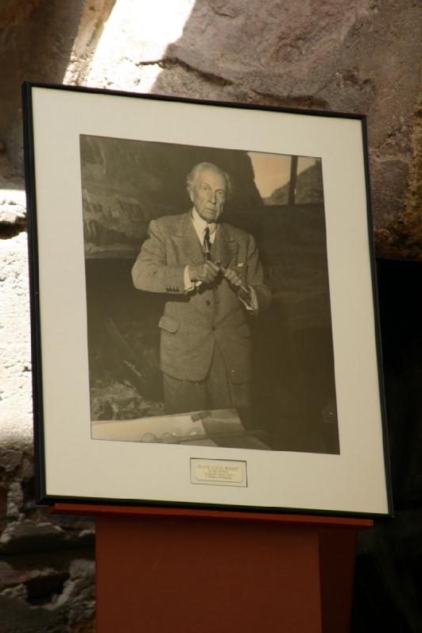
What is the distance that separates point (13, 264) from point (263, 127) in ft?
2.93

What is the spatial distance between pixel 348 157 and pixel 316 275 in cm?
34

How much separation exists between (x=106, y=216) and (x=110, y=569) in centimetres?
78

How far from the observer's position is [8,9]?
17.4 ft

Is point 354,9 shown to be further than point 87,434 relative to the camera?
Yes

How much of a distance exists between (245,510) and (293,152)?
3.22ft

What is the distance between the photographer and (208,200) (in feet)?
14.3

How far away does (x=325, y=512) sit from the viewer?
12.9 feet

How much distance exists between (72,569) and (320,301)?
106 centimetres

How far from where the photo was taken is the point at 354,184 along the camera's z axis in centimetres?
446

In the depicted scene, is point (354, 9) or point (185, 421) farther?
point (354, 9)

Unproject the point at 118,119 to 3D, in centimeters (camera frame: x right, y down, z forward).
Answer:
(-21, -43, 424)

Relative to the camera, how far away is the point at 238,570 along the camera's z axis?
3921mm

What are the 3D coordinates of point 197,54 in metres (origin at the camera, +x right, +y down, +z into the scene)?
(-0.04, -0.74, 5.45)

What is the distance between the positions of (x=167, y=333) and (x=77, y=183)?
1.22 feet

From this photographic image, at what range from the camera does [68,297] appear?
3925 millimetres

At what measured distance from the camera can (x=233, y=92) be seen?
5.40 meters

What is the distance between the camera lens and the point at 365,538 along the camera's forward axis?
5353 mm

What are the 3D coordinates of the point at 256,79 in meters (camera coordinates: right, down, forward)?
(0.13, -0.67, 5.42)

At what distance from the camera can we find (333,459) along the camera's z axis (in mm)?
4061

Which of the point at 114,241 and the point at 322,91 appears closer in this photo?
the point at 114,241
